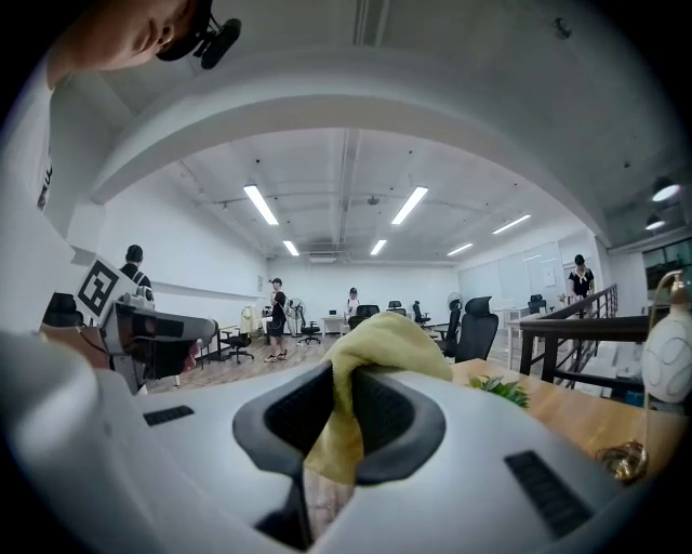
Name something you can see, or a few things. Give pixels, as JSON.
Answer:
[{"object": "cloth", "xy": [385, 337]}]

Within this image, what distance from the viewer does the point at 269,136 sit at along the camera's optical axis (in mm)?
1738

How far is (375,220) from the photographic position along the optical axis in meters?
4.687

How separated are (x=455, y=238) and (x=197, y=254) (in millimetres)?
7712

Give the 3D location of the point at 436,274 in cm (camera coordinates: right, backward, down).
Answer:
(351.9, -583.9, -24.5)

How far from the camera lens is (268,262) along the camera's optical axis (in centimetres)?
564.3

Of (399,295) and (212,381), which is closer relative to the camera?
(212,381)

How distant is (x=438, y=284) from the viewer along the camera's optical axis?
5795 mm

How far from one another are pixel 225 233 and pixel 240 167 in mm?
1975

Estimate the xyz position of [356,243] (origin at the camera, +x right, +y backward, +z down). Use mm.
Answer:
(394, -5752, -1312)

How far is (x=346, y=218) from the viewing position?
4.119 metres

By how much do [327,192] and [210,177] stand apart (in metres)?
2.150

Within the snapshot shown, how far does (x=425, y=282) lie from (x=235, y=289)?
247.18 inches

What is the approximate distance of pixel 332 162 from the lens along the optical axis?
2.330 meters

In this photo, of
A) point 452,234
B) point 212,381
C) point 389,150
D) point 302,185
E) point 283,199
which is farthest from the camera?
point 452,234

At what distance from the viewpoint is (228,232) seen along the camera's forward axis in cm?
358.3

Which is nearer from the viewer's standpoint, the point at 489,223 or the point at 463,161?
the point at 463,161

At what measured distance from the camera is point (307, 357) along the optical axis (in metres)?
3.424
